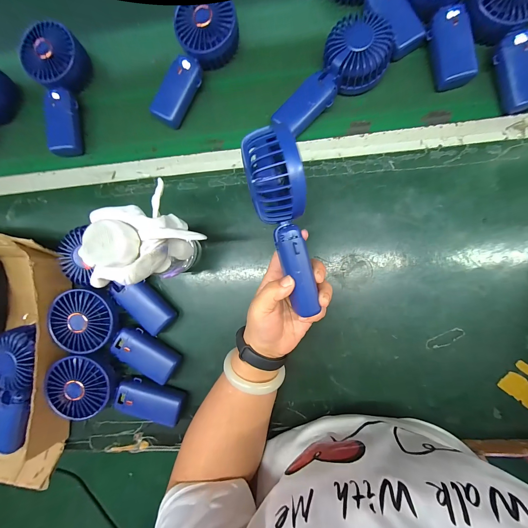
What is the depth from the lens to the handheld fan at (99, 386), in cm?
33.9
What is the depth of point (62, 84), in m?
0.350
